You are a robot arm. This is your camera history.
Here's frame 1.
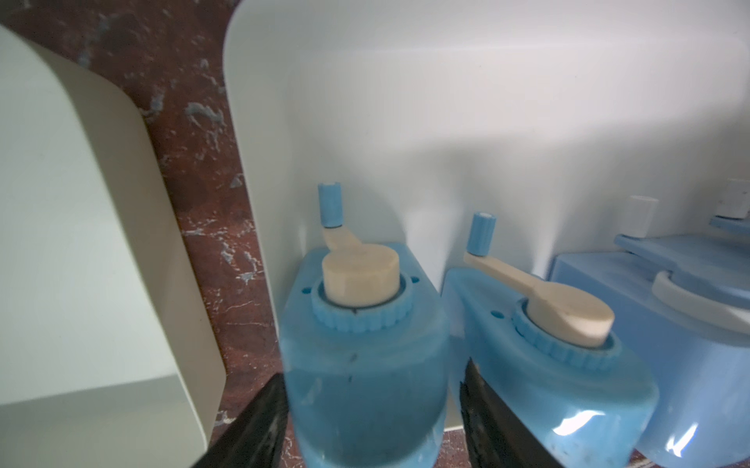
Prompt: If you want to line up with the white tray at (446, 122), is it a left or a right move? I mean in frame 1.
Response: right

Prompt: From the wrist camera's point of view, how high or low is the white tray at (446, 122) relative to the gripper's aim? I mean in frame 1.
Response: 75 mm up

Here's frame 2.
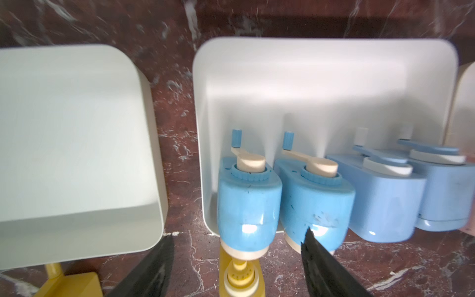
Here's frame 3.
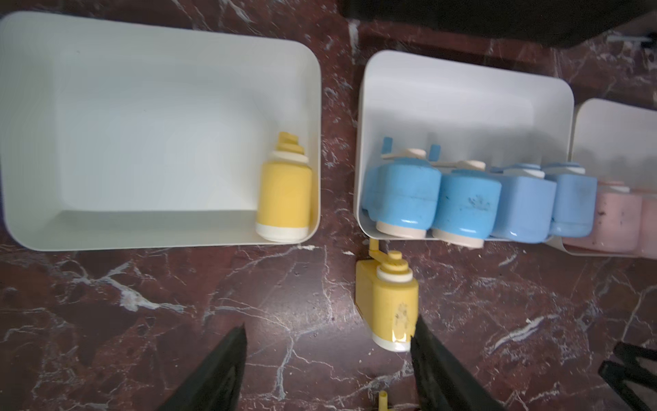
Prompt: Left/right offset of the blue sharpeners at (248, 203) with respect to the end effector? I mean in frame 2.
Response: 8 mm right

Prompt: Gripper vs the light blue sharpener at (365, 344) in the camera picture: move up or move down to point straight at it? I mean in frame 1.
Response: up

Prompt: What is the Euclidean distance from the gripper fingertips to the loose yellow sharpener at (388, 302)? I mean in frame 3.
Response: about 138 mm

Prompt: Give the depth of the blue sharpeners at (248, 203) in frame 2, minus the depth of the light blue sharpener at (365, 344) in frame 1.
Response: 54 mm

